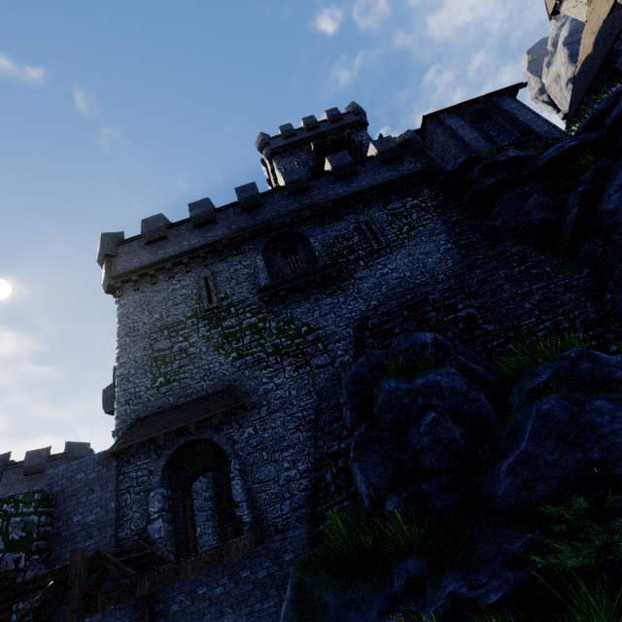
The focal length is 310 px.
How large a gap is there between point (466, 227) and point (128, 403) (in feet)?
60.2

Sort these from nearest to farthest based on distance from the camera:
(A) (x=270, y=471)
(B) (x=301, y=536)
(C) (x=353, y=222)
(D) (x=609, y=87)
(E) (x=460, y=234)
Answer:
(B) (x=301, y=536), (A) (x=270, y=471), (E) (x=460, y=234), (C) (x=353, y=222), (D) (x=609, y=87)

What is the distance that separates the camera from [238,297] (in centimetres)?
1606

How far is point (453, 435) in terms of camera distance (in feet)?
25.5

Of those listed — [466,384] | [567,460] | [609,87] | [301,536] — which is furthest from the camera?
[609,87]

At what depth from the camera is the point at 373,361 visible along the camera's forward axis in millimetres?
10852

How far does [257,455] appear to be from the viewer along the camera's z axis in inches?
478

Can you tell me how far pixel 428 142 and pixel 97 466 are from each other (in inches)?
1048

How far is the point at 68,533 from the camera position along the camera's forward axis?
11617mm

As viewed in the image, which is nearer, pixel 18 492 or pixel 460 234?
pixel 460 234

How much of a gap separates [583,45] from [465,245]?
28145mm

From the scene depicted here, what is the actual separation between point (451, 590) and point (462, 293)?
1107 cm

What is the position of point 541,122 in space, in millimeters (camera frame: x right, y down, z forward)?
(14067, -11461, 18953)

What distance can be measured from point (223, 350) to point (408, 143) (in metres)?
16.8

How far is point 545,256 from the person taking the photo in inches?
549

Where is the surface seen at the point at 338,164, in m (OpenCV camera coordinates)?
(1.68, -8.85, 18.81)

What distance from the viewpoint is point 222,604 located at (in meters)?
9.94

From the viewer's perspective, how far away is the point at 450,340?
1139cm

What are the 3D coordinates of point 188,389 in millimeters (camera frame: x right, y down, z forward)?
(-5507, 3504, 13930)

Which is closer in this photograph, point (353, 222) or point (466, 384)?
point (466, 384)

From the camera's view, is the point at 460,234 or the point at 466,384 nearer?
the point at 466,384

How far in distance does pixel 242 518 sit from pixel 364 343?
8044 mm

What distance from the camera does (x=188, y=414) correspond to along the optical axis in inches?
505
